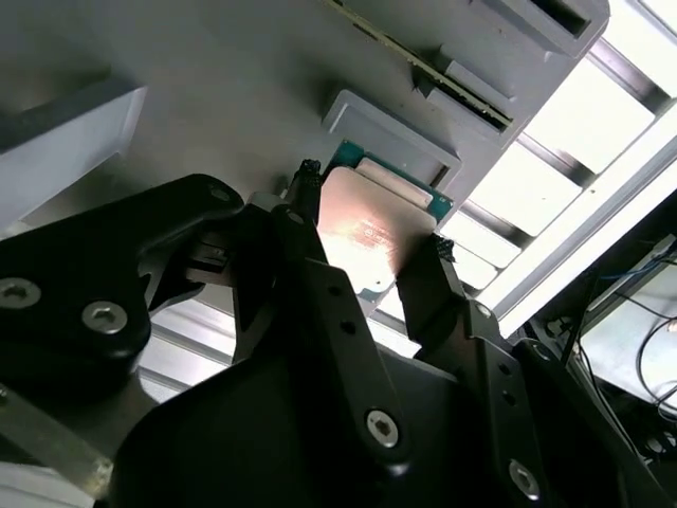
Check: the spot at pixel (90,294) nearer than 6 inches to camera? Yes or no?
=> Yes
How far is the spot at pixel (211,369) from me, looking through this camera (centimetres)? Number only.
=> 26.5
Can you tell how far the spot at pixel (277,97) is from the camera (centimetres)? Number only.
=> 16.9
